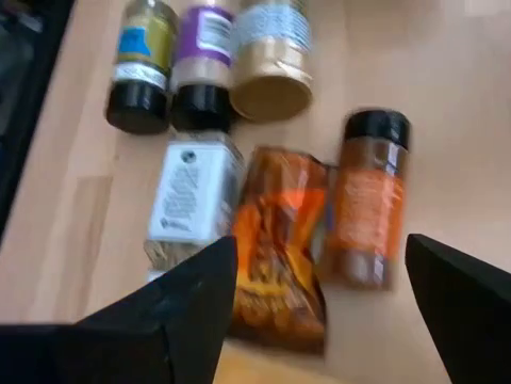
Q: Supposing the image were spun a quarter turn four times, would the orange-brown packet at 279,308 lie to the right or left of the brown jar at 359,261?
A: Left.
Q: If the brown jar is handed over to where the orange-brown packet at 279,308 sits, which way does it travel in the image, right or left?
A: Left.
